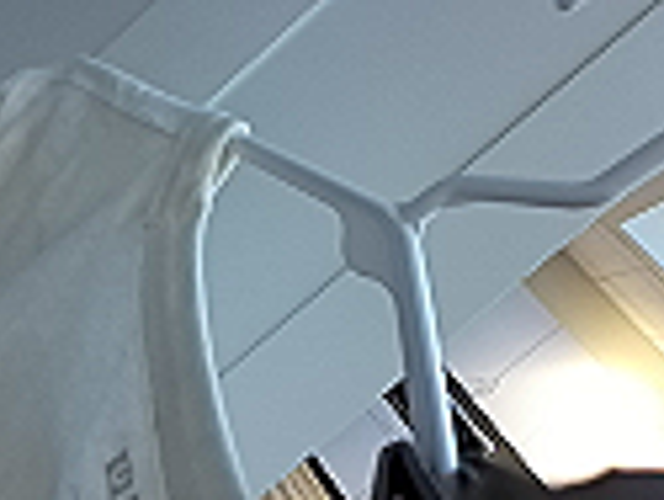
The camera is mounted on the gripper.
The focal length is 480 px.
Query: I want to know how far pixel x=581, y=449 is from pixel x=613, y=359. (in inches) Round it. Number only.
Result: 28
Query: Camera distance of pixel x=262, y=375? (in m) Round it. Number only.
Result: 0.42
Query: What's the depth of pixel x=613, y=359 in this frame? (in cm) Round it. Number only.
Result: 349
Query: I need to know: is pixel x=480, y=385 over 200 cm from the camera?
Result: Yes.
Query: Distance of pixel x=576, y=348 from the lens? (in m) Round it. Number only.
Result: 3.53
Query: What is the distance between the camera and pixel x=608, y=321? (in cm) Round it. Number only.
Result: 354
